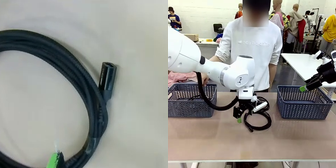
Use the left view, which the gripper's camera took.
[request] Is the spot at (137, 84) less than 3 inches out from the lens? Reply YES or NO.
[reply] NO
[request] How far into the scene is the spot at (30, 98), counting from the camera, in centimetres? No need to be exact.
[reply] Measured from the camera, the spot at (30, 98) is 20 centimetres away.
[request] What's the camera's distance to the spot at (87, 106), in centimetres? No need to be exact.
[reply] From the viewpoint of this photo, the spot at (87, 106) is 19 centimetres away.
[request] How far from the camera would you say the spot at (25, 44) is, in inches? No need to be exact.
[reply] The spot at (25, 44) lies at roughly 7 inches from the camera.
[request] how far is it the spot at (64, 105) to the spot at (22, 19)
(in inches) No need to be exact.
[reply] In the real scene, the spot at (64, 105) and the spot at (22, 19) are separated by 4 inches, point to point.
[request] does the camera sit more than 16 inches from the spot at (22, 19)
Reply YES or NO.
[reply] NO
